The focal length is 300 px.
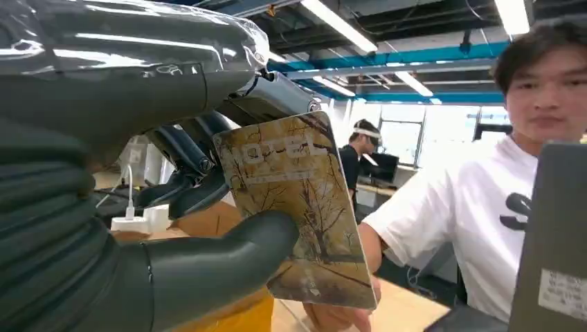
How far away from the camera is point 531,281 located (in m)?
0.230

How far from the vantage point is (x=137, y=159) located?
1145 mm

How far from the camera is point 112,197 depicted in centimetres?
62.6

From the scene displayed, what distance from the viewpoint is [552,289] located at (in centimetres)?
22.0

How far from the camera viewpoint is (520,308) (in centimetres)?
23.4

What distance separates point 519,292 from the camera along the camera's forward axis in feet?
0.773

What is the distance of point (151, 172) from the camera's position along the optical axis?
1.095 meters
